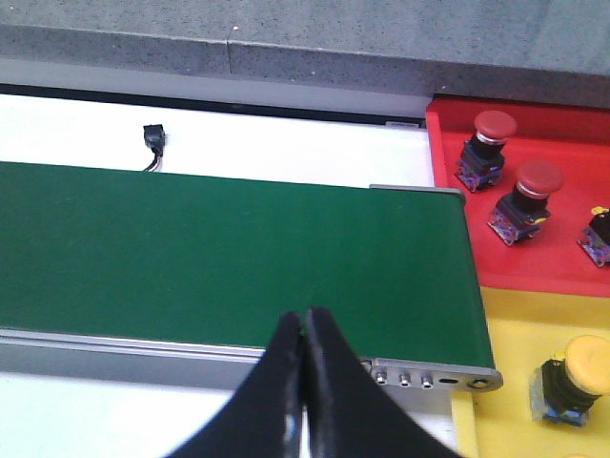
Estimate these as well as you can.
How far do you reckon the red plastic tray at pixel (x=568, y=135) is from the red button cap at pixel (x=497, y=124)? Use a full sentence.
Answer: The actual distance between the red plastic tray at pixel (x=568, y=135) and the red button cap at pixel (x=497, y=124) is close to 15.4 cm.
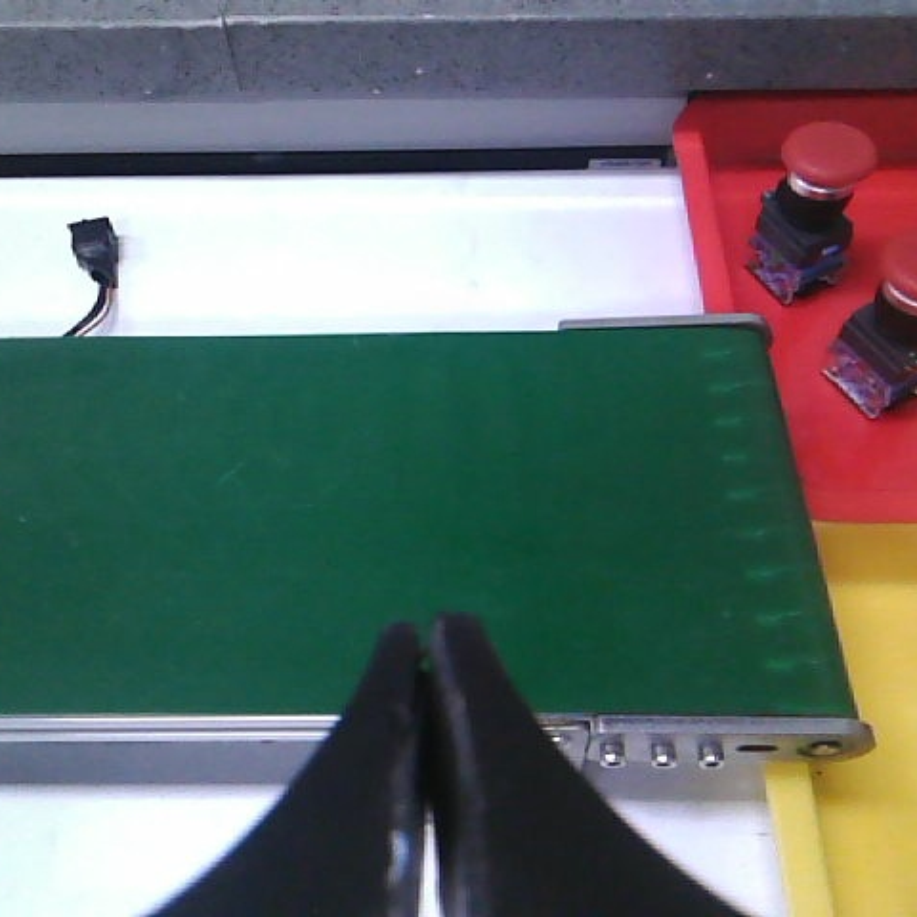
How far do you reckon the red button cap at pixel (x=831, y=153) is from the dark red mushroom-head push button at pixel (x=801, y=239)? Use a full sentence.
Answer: The actual distance between the red button cap at pixel (x=831, y=153) and the dark red mushroom-head push button at pixel (x=801, y=239) is close to 4.0 cm.
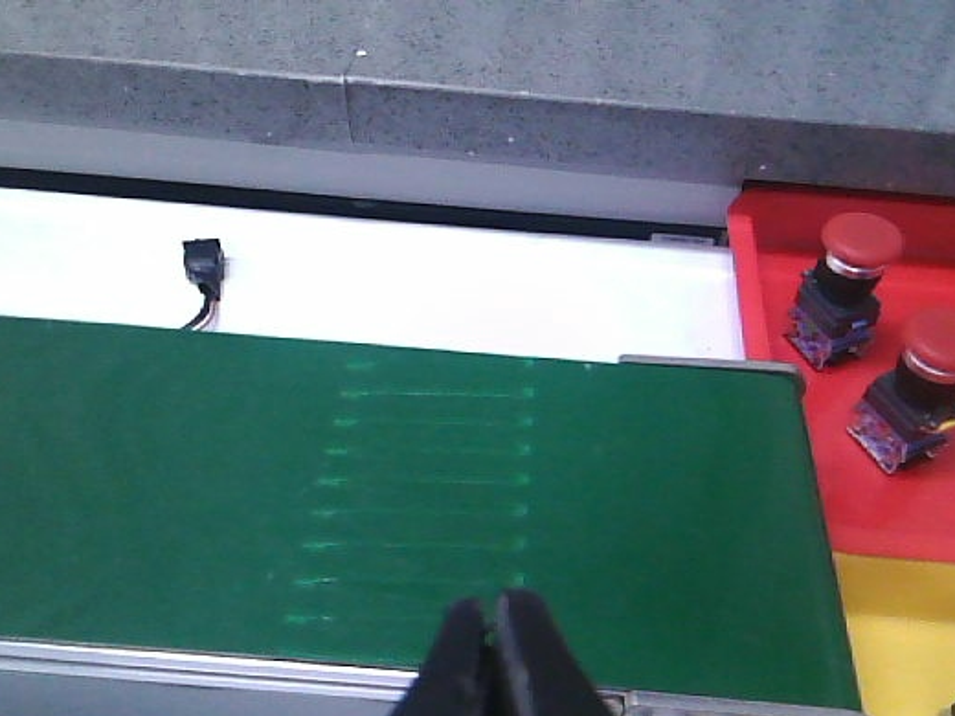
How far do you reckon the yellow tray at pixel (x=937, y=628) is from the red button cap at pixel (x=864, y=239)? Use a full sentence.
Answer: The actual distance between the yellow tray at pixel (x=937, y=628) and the red button cap at pixel (x=864, y=239) is close to 18.0 cm.
